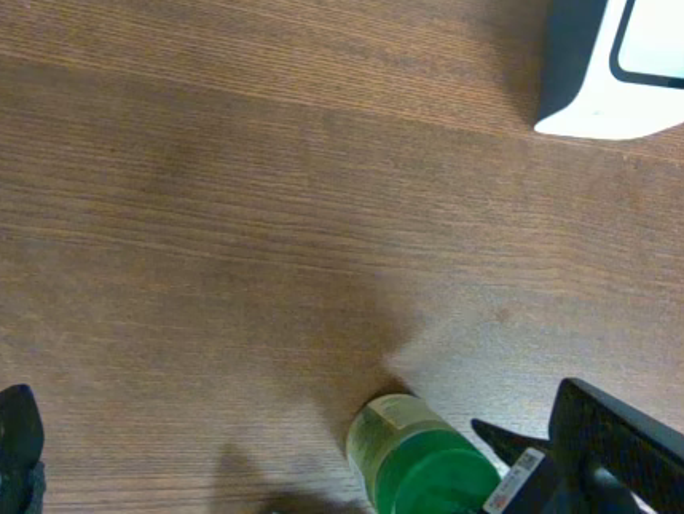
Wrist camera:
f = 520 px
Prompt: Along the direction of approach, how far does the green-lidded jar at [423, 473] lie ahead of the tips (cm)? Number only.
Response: 11.5

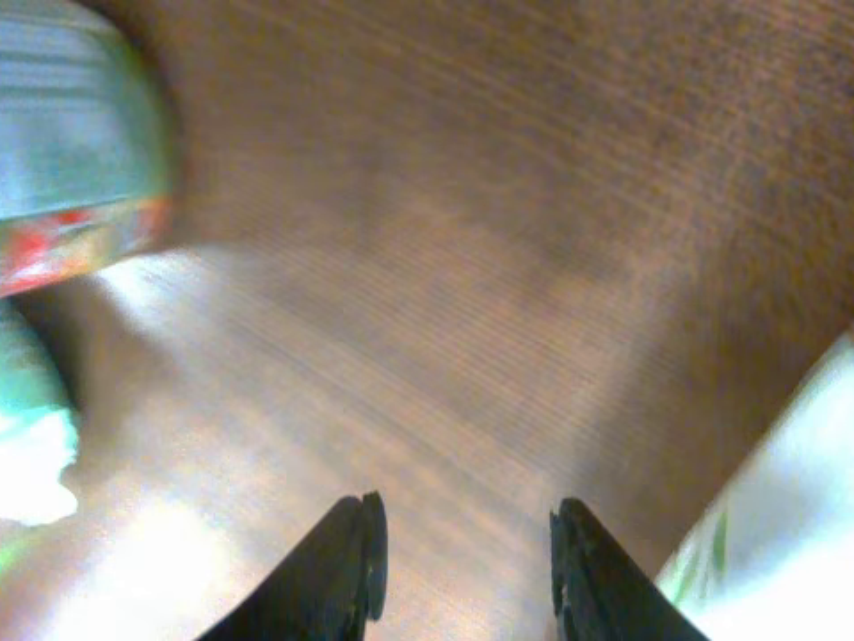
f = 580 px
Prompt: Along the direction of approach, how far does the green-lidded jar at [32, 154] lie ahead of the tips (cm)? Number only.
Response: 4.2

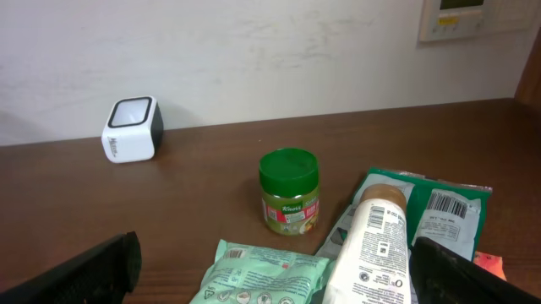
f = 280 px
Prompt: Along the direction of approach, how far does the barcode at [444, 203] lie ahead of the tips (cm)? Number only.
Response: 17.8

